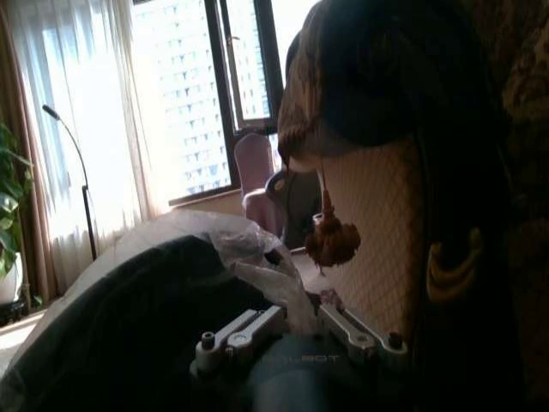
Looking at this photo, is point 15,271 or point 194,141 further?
point 194,141

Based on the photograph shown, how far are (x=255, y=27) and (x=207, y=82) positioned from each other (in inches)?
27.33

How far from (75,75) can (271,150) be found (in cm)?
207.5

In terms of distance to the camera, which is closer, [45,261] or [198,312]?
[198,312]

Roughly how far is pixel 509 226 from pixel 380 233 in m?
0.211

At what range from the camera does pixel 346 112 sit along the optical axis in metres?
0.451

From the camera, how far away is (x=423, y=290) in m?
0.478

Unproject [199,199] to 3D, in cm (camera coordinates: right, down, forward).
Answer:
(-82.3, -9.8, 296.1)

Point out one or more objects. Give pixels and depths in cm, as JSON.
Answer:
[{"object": "bag", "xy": [237, 244], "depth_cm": 22.9}]

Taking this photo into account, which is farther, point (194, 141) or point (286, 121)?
point (194, 141)

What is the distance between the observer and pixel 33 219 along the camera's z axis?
8.852 ft

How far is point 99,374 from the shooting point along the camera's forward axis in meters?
0.184

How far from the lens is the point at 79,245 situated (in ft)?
9.438

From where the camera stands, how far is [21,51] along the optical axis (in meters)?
2.759

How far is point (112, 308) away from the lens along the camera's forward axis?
19.5 cm

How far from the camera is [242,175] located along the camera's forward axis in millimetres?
2855

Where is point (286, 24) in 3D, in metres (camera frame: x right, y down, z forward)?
(0.102, -1.554, 3.069)

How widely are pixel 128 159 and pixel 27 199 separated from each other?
96.1cm
